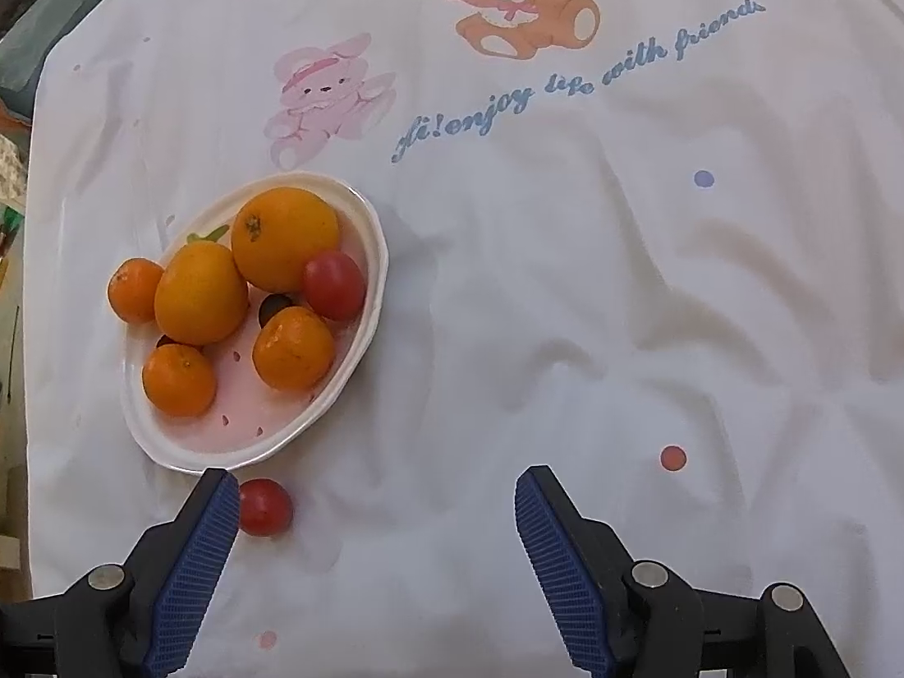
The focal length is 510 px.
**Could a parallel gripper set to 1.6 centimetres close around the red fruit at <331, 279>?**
no

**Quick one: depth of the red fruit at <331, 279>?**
Roughly 25.2 centimetres from the viewpoint.

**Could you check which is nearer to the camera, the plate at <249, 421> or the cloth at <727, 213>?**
The closer one is the cloth.

